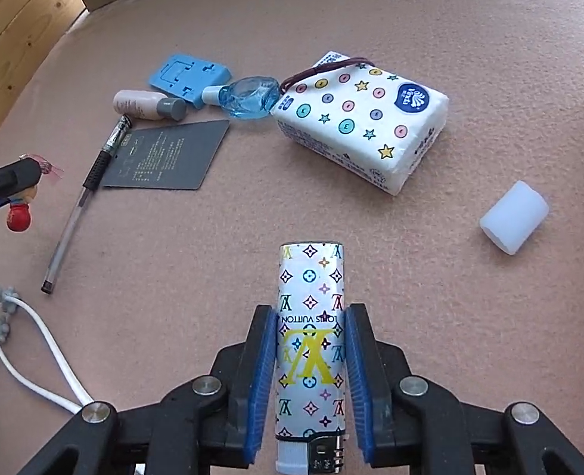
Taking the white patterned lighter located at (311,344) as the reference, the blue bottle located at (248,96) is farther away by 4.0 in.
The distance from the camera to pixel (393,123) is 6.1 in.
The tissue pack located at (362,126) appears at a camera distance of 6.3 in.
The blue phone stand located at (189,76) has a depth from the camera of 9.9 in.
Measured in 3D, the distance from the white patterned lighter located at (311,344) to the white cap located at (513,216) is 4.1 in.
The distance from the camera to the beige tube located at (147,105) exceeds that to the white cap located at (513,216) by 3.9 in.
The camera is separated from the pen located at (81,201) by 9.5 in.
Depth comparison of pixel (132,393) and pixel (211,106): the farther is pixel (211,106).
